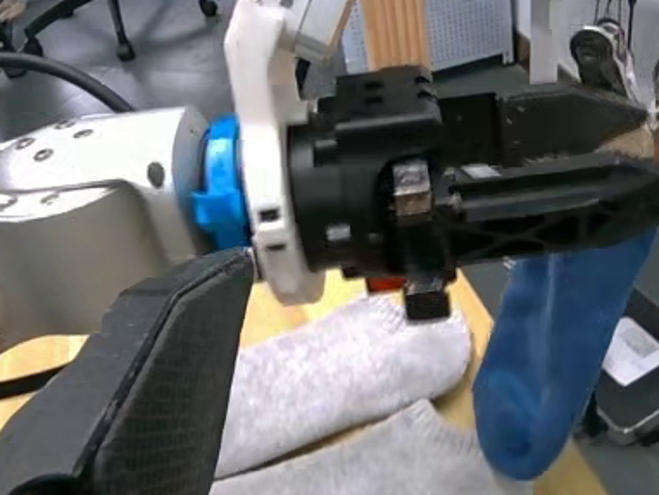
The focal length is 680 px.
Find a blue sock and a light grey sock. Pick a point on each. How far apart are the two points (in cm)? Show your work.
Blue sock: pixel (561, 311), depth: about 23.3 cm
Light grey sock: pixel (354, 366), depth: about 36.1 cm
Difference in the image plane: about 10.1 cm
Depth difference = 36.1 - 23.3 = 12.8 cm
Distance = sqrt(difference in the image plane^2 + depth difference^2) = sqrt(10.1^2 + 12.8^2) = 16.3 cm
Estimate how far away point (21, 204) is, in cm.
16.7
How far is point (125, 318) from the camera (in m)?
0.076
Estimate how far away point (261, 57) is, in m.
0.171
